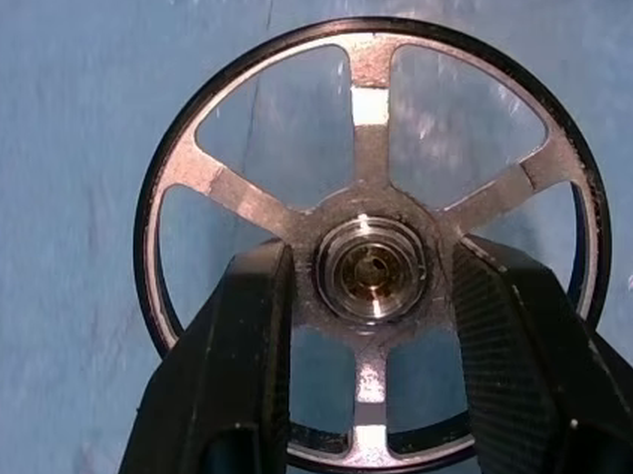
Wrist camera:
**Question:** From where this photo was taken, how far away is the rotor at pixel (370, 129)?
**Answer:** About 10.9 cm.

**Question:** Compute the depth of the spot at (108, 326) in camera coordinates.
**Answer:** It's about 15.4 cm away.

**Question:** Give me the depth of the spot at (581, 163).
**Answer:** Around 11.8 cm.

**Question:** Estimate how far from the lens the spot at (344, 287) is.
**Answer:** 10.2 cm from the camera.

**Question:** Is the spot at (53, 181) further away from the camera than the spot at (315, 286)?
**Answer:** Yep.

**Question:** For this image, is the camera closer to the spot at (317, 232) or not, when compared with the spot at (35, 219)?
**Answer:** Yep.

**Question:** If you stretched a string from the rotor at pixel (370, 129) straight to the spot at (581, 163), how long would it be?
**Answer:** ~4.5 cm

